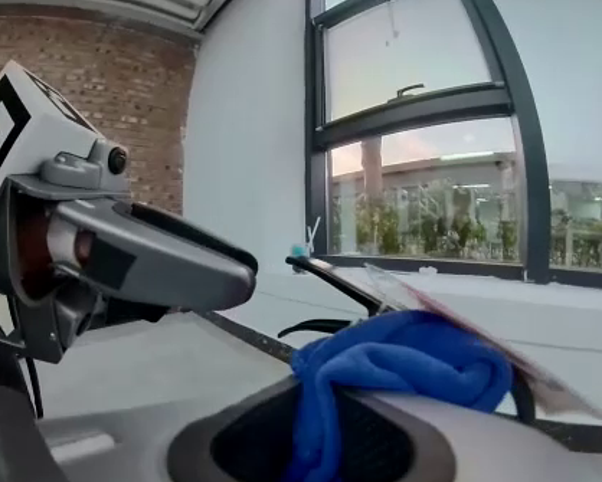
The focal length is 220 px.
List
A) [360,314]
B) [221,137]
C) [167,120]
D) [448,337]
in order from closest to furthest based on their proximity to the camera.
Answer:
[448,337]
[360,314]
[221,137]
[167,120]

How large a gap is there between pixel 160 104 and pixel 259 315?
185.7 cm

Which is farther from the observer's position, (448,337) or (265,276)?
(265,276)

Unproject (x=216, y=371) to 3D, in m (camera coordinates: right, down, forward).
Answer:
(-0.354, 0.522, 0.764)

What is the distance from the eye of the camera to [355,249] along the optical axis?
39.95 inches

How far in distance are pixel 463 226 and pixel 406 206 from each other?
0.788 ft

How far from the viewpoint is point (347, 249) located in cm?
104.2

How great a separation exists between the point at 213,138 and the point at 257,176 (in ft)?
1.99

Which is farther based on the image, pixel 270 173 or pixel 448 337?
pixel 270 173

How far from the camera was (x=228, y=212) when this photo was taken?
1270 mm

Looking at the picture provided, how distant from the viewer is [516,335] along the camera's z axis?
32.0 cm

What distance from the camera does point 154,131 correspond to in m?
1.51

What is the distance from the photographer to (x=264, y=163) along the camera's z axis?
43.51 inches

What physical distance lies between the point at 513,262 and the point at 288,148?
1.07 m

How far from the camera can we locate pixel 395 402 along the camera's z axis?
0.07 metres

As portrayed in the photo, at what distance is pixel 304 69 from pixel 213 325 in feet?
5.23

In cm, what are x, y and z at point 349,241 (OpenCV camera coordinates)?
(23.3, -0.2, 103.7)

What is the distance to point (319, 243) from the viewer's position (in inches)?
42.74

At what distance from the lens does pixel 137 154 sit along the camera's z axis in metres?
1.43

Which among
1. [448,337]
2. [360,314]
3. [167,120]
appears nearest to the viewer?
[448,337]

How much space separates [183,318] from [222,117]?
1418 millimetres

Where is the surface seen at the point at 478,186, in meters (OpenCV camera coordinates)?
(0.644, -0.222, 0.655)
